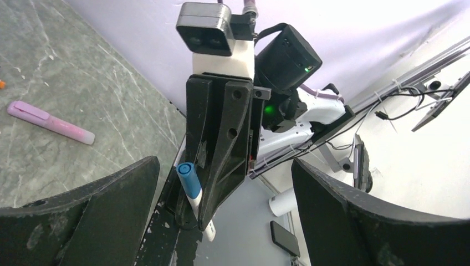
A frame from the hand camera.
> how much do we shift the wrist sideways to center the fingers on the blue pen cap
Left: 2.7 cm.
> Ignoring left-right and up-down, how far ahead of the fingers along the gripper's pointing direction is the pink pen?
Around 15.7 cm.
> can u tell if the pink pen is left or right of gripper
Left.
